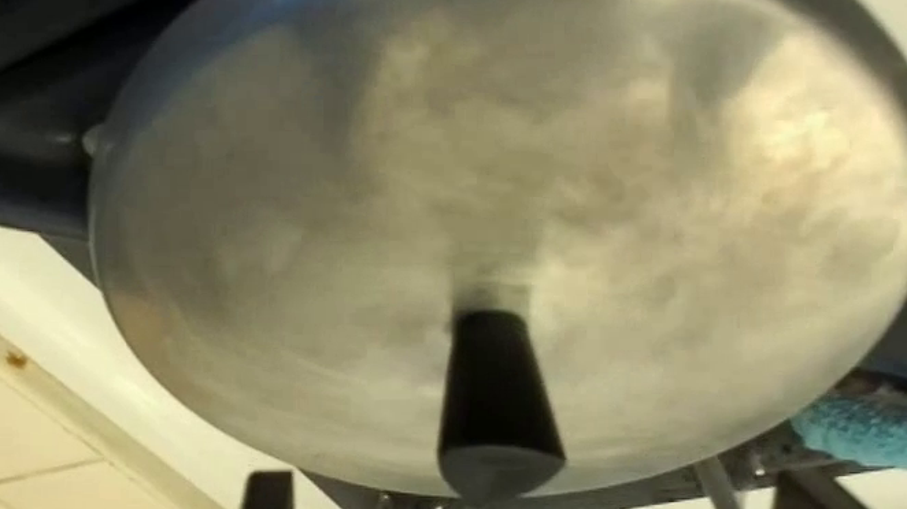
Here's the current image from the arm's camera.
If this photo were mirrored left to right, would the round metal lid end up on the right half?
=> No.
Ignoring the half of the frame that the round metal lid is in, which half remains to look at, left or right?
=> Left.
